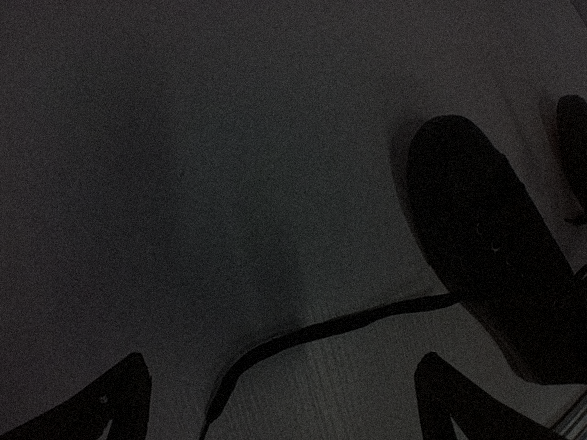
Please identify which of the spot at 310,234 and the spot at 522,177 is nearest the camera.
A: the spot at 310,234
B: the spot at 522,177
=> A
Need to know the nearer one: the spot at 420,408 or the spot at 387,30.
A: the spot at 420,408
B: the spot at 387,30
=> A
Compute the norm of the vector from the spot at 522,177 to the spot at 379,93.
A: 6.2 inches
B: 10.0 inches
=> A
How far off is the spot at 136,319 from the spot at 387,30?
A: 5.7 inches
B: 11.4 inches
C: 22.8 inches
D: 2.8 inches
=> B
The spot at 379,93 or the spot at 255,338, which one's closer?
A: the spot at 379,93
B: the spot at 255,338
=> B
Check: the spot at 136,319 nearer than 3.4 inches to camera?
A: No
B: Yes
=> A
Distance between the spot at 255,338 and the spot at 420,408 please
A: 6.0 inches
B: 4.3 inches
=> B
